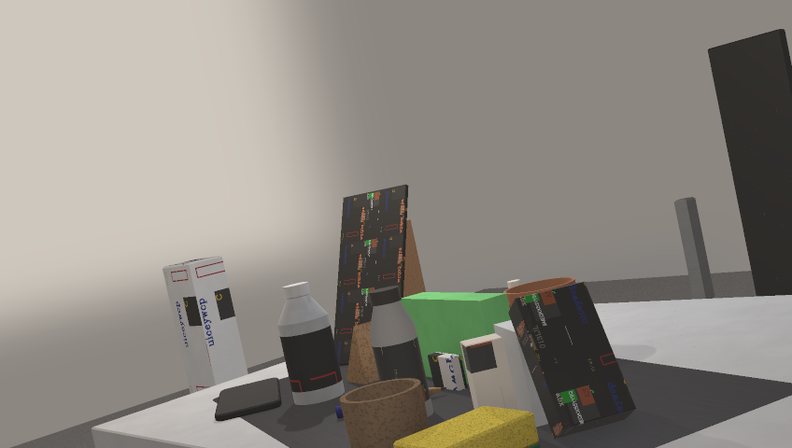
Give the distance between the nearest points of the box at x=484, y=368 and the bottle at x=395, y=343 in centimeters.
10 centimetres
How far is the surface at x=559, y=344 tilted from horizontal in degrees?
62°
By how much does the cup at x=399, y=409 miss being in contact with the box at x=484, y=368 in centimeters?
4 centimetres
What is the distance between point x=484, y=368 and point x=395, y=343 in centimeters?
13 centimetres
